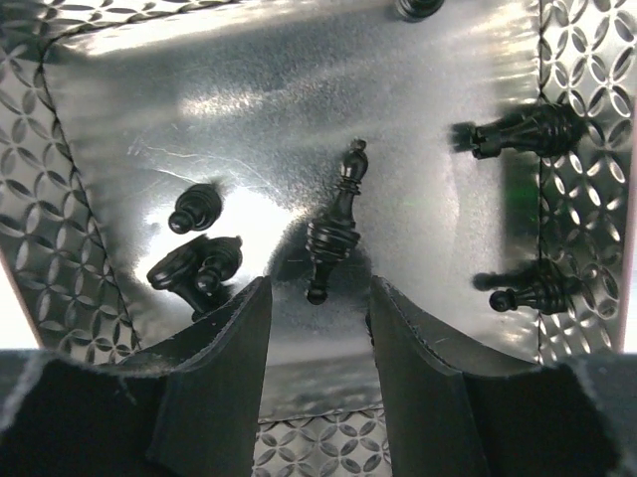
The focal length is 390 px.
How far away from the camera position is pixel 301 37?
130 mm

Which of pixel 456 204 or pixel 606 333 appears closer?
pixel 606 333

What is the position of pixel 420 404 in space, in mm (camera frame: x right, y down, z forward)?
(18, 31, 72)

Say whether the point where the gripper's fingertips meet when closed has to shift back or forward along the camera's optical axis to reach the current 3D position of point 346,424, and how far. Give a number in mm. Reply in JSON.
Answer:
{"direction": "forward", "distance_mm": 20}

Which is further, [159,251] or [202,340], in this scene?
[159,251]

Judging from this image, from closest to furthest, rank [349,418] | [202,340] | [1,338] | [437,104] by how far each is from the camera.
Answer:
[202,340]
[1,338]
[437,104]
[349,418]

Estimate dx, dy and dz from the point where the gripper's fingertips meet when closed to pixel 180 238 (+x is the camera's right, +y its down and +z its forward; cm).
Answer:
(-5.5, -1.8, 0.3)

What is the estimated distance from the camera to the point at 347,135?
0.463ft

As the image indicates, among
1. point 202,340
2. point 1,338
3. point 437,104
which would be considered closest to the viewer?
point 202,340

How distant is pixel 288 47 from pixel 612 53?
9.3cm

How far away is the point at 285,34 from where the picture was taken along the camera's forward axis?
0.425 feet

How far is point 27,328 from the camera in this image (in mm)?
118

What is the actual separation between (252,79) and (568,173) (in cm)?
11.0

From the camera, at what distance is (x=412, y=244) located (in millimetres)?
155

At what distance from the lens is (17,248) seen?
0.11 metres

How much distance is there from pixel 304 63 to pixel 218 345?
0.322 ft

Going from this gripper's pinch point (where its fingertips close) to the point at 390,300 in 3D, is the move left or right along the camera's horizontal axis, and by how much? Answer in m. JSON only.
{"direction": "right", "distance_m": 0.021}

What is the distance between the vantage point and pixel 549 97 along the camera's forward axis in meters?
0.13

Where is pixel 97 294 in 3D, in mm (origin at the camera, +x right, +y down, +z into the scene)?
(-84, 20, 144)

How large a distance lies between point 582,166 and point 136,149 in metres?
0.15

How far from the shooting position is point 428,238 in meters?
0.15

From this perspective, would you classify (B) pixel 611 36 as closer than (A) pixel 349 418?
Yes

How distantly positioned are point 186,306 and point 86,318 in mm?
38

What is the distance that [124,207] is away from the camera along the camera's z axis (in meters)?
0.15

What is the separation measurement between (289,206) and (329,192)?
0.02 m

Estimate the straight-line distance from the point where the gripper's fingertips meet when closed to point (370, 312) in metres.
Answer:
0.02

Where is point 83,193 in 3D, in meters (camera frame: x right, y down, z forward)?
(-0.090, -0.018, 0.145)
